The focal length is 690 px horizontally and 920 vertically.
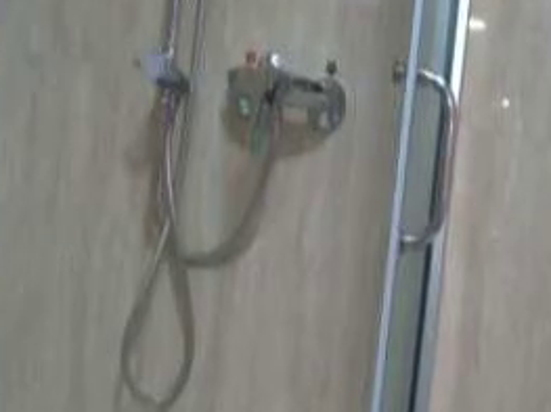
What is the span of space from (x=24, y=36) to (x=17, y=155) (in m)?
0.165

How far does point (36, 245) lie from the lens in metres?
1.304

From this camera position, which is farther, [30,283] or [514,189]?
[30,283]

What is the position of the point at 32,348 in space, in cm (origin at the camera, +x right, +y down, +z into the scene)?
(-43.7, 19.5, 129.3)

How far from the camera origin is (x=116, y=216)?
1281 millimetres

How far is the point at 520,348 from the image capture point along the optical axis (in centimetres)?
113.9

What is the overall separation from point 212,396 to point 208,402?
0.011 meters

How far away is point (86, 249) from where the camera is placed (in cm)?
128.7

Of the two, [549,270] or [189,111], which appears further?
[189,111]

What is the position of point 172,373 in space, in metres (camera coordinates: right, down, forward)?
(-0.180, 0.225, 1.245)

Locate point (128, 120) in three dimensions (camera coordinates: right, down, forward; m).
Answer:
(-0.260, -0.116, 1.288)

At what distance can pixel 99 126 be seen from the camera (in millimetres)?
1298

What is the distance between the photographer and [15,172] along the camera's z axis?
4.329ft

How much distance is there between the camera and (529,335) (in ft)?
3.733

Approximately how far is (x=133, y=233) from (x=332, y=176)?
0.368 m

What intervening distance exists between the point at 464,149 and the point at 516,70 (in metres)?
0.144

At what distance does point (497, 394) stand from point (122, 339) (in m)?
0.670

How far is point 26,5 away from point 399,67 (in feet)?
2.281

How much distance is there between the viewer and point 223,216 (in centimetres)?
124.7

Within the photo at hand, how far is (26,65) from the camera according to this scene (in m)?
1.329

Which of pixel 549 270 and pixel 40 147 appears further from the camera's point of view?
pixel 40 147
